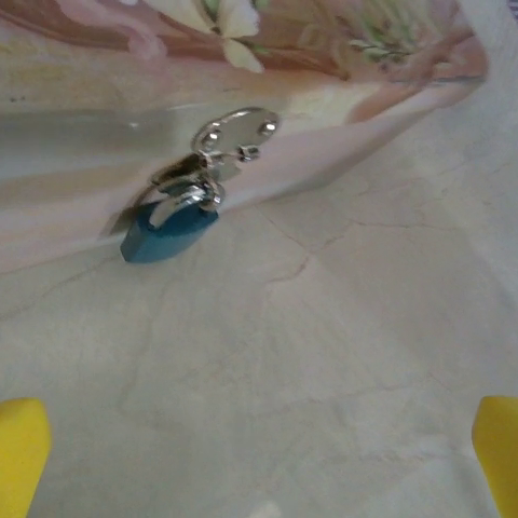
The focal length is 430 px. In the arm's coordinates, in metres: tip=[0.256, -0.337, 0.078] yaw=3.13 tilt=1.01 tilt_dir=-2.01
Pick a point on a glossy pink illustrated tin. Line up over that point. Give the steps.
Glossy pink illustrated tin: pixel (26, 161)
Where the gripper would land: (164, 431)
Error right in the image ≈ -0.055 m
Error up in the image ≈ 0.036 m
Image right, in the arm's axes = (cos(yaw), sin(yaw)) = (cos(3.13), sin(3.13)) = (-1.000, 0.012)
Image up, in the arm's axes = (-sin(yaw), cos(yaw)) = (-0.012, -1.000)
Move = error right * image right + error up * image up = -0.055 * (-1.000, 0.012) + 0.036 * (-0.012, -1.000) = (0.055, -0.037) m
Goal = tip + move = (0.256, -0.337) + (0.055, -0.037) = (0.311, -0.374) m
Length of the move = sqrt(0.055^2 + (-0.037)^2) = 0.066 m
Already lined up (within 0.02 m)? 0.066 >= 0.02, so no
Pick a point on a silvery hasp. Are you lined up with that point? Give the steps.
Silvery hasp: pixel (231, 135)
Where the gripper would land: (164, 431)
Error right in the image ≈ -0.021 m (measured parallel to the ground, though from here the point appears right of the landing spot)
Error up in the image ≈ 0.055 m
Image right, in the arm's axes = (cos(yaw), sin(yaw)) = (cos(3.13), sin(3.13)) = (-1.000, 0.012)
Image up, in the arm's axes = (-sin(yaw), cos(yaw)) = (-0.012, -1.000)
Move = error right * image right + error up * image up = -0.021 * (-1.000, 0.012) + 0.055 * (-0.012, -1.000) = (0.020, -0.055) m
Goal = tip + move = (0.256, -0.337) + (0.020, -0.055) = (0.276, -0.392) m
Length of the move = sqrt(0.020^2 + (-0.055)^2) = 0.059 m
Lined up (within 0.02 m)? 0.059 >= 0.02, so no
